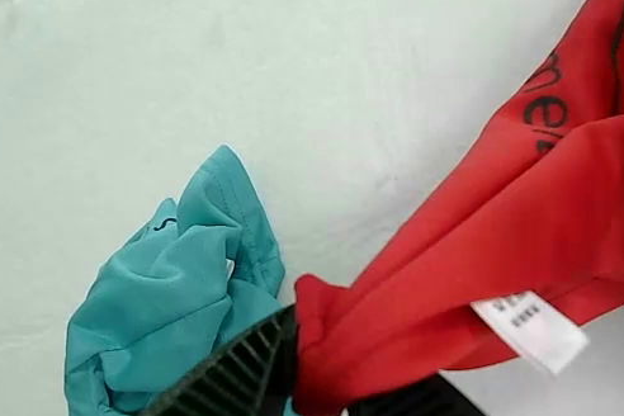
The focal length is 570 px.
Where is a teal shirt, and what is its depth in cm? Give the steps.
Location: (162, 303)
Edge pixels: (67, 401), (265, 213)
Span in the image = sqrt((265 - 67)^2 + (401 - 213)^2) = 273 px
True span: about 12.6 cm
Distance = focal length * true span / span in the image = 570 * 12.6 / 273 = 26.3 cm
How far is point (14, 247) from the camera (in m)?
0.412
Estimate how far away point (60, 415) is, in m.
0.350
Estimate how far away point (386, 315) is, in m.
0.112
